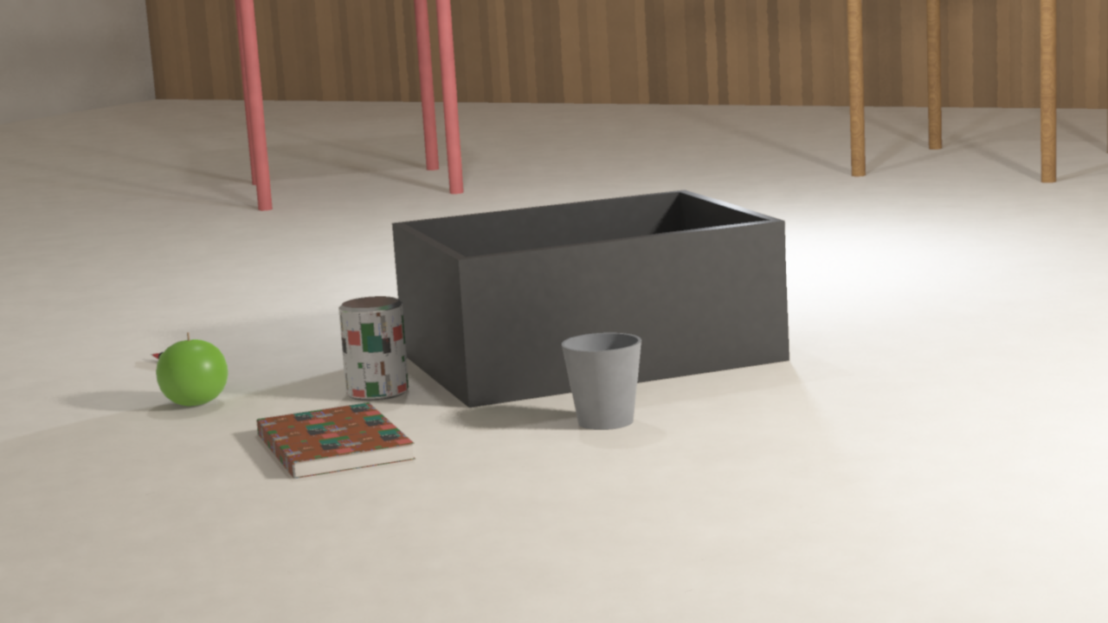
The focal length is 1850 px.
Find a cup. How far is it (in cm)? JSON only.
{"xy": [603, 378], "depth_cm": 193.9}
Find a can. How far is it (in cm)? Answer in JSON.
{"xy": [373, 348], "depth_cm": 212.0}
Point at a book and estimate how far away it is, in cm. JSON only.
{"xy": [334, 439], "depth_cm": 192.1}
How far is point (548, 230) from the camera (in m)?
2.380
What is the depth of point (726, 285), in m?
2.158
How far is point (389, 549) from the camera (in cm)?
163.1
